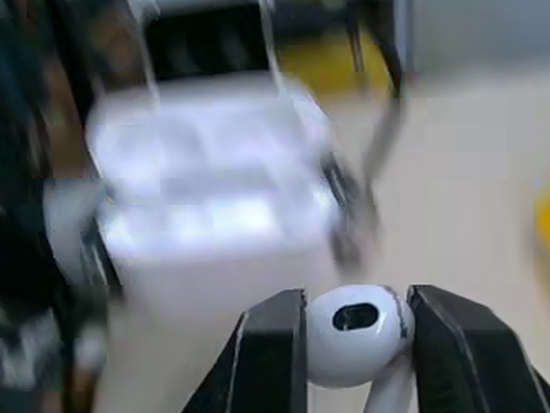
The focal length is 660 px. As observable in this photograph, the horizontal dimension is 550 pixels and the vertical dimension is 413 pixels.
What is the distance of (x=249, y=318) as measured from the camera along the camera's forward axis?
0.083m

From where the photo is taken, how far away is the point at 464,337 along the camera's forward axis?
74mm

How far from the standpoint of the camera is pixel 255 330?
0.256 feet

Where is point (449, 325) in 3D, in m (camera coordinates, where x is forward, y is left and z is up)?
(0.078, -0.021, -0.014)

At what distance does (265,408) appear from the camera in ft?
0.215

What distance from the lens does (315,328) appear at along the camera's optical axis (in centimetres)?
9.5

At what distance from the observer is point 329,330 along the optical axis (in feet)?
0.310

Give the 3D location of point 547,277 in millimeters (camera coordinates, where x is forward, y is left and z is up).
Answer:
(412, -176, -45)

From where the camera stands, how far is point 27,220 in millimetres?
349

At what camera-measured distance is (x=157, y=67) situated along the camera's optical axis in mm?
218

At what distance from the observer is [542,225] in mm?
430

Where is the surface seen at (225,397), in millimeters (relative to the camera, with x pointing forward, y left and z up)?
(69, 5, -20)
